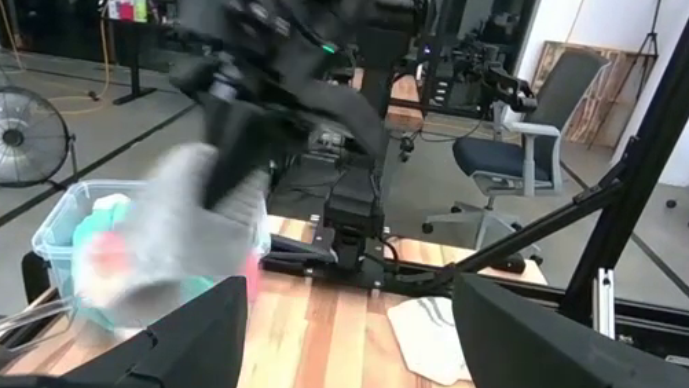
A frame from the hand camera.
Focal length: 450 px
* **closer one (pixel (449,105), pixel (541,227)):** pixel (541,227)
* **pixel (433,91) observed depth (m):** 2.3
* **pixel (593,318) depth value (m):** 0.7
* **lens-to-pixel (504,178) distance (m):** 2.5
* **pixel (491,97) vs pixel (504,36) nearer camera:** pixel (491,97)
